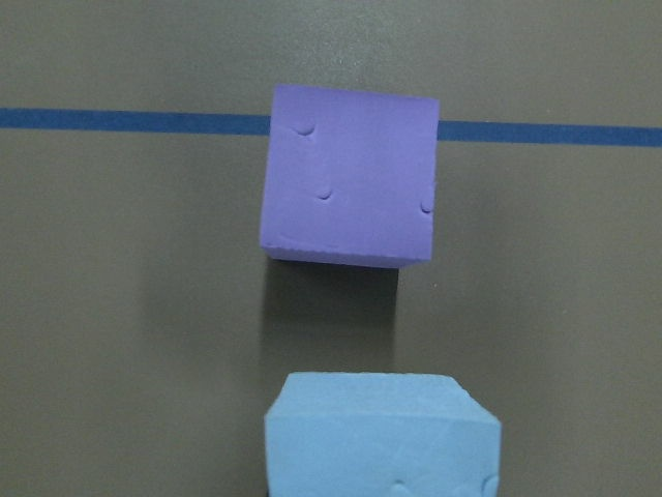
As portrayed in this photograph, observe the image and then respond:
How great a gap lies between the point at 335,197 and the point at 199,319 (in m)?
0.096

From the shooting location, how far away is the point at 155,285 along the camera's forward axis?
222 millimetres

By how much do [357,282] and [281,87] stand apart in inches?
3.80

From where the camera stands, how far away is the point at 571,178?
23.7 centimetres

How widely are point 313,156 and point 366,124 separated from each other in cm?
2.3

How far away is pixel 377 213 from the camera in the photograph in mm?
169

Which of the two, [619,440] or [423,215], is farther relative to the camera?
[619,440]

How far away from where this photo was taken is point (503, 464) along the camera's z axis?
22.1 centimetres

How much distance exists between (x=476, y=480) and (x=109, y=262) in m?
0.181

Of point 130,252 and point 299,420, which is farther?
point 130,252

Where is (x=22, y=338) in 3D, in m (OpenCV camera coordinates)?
(-0.141, 0.042, 0.217)

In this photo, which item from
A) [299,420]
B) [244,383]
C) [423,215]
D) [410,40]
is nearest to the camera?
[299,420]

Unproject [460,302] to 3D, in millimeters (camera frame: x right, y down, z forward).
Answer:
(62, 27, 228)

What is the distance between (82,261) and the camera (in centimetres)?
22.2

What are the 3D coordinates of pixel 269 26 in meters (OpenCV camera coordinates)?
(-0.031, -0.110, 0.239)

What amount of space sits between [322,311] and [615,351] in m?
0.143

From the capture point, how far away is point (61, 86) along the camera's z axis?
23.0 cm

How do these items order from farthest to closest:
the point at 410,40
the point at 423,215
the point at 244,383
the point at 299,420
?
the point at 410,40, the point at 244,383, the point at 423,215, the point at 299,420

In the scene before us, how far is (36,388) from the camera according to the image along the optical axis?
21.5 centimetres

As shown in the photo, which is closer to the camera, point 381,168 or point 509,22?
point 381,168

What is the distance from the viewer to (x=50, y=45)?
23.2cm

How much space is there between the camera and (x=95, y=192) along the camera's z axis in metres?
0.226

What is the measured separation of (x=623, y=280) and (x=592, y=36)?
12.6 cm
